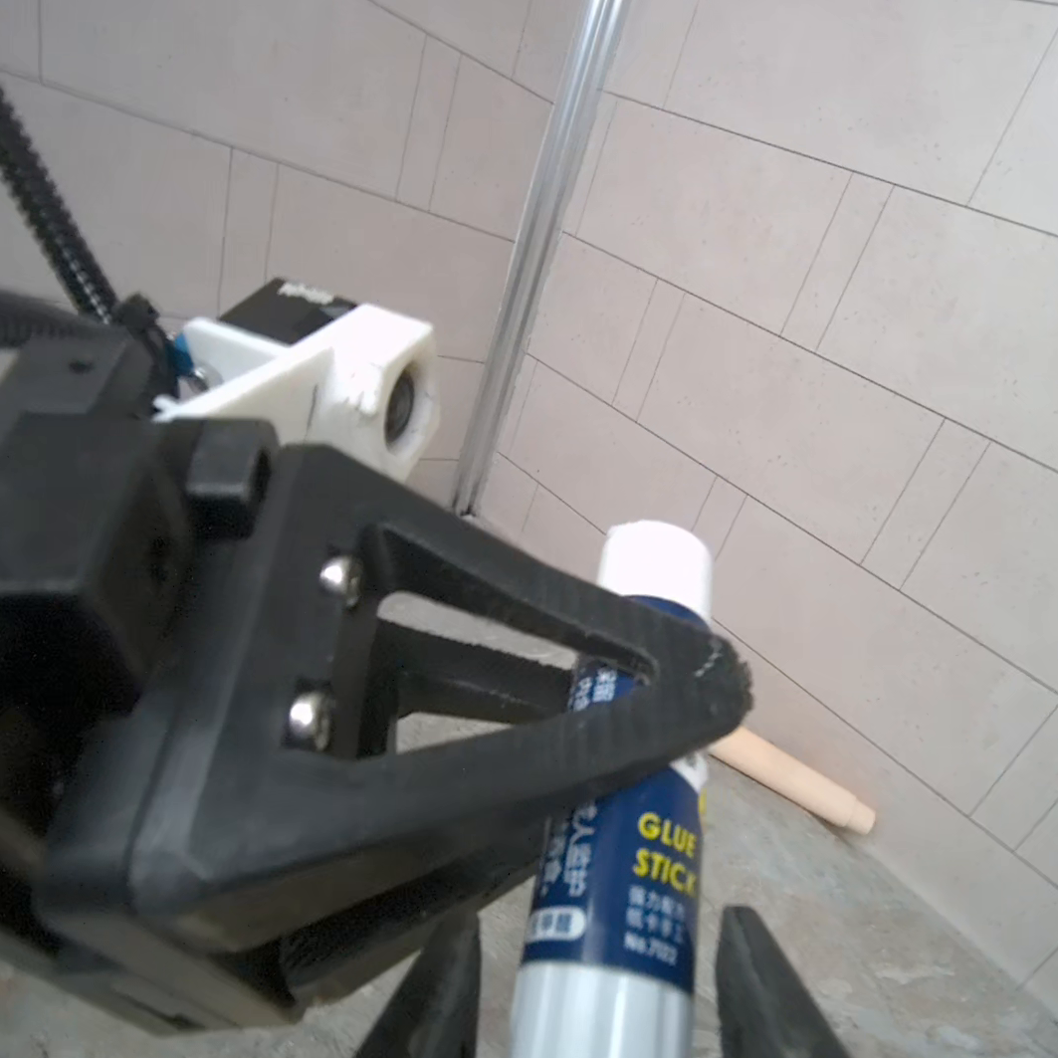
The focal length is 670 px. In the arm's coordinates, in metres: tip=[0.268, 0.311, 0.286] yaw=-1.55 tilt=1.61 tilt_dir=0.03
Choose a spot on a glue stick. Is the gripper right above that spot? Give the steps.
Glue stick: at (662, 858)
Going straight down, the gripper lands at: (577, 953)
Gap right in the picture ≈ 0.008 m
Gap up in the picture ≈ 0.006 m
Picture right, in the arm's axes = (cos(yaw), sin(yaw)) = (cos(-1.55), sin(-1.55)) = (0.021, -1.000)
Picture up, in the arm's axes = (-sin(yaw), cos(yaw)) = (1.000, 0.021)
Move = gap right × picture right + gap up × picture up = 0.008 × (0.021, -1.000) + 0.006 × (1.000, 0.021) = (0.006, -0.008) m
Goal = tip + move = (0.268, 0.311) + (0.006, -0.008) = (0.274, 0.303) m
Length of the move = √(0.006² + (-0.008)²) = 0.010 m
Lined up (within 0.02 m)? 0.010 < 0.02, so yes
